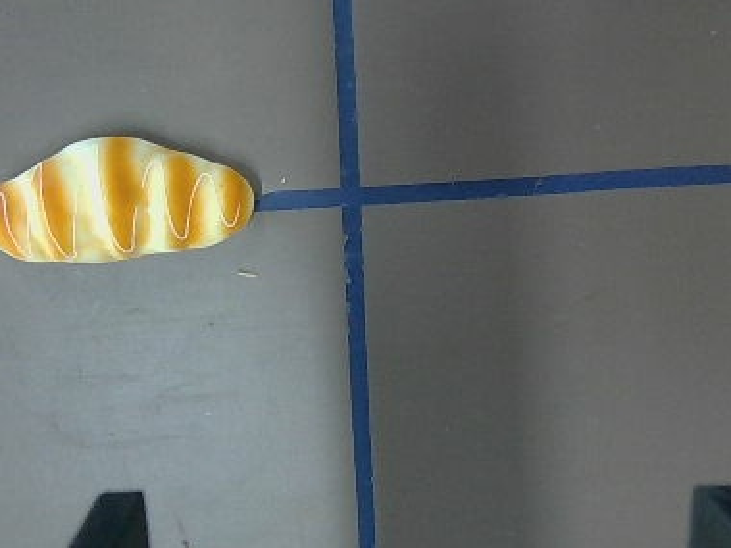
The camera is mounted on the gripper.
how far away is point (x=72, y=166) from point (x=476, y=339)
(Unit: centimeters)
Approximately 23.1 centimeters.
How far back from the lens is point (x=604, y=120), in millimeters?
Approximately 479 millimeters.
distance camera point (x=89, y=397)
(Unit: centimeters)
Approximately 49.2 centimeters.
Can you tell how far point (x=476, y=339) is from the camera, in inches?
Approximately 19.6 inches.
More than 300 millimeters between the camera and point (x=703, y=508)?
Nope.
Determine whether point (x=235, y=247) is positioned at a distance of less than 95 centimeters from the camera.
Yep.
